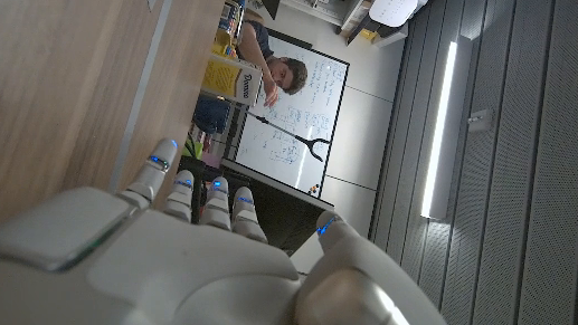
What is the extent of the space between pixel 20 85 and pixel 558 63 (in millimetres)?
1980

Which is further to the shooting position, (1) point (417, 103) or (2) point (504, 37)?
(1) point (417, 103)

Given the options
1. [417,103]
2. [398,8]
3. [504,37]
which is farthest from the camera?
[417,103]

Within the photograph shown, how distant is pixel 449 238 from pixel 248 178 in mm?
1552

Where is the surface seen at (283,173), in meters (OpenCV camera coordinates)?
(-0.057, 0.090, 2.086)

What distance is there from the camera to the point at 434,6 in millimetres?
2457

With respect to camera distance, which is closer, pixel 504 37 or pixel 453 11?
pixel 504 37

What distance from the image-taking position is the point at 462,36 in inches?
75.55

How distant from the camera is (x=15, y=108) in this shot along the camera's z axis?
11.2 centimetres

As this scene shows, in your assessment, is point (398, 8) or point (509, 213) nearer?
point (509, 213)

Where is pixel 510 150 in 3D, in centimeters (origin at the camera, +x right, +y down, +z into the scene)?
(120.5, -5.9, 148.4)

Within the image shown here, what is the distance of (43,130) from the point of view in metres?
0.131

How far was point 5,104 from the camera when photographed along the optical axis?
10.6cm

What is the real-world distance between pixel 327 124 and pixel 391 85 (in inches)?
38.00

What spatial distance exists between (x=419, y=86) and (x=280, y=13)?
1447 millimetres

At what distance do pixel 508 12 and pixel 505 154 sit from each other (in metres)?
0.879

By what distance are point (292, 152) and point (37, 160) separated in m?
1.995

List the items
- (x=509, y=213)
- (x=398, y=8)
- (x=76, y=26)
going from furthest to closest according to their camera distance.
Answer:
(x=398, y=8) → (x=509, y=213) → (x=76, y=26)

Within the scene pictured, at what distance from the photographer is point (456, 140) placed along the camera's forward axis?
1819 millimetres

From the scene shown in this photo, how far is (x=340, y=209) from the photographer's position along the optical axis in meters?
2.441

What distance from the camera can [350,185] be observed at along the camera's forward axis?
248.6 cm

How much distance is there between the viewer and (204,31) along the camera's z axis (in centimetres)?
42.8

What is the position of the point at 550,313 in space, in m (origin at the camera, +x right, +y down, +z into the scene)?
(1.100, 0.594, 1.147)
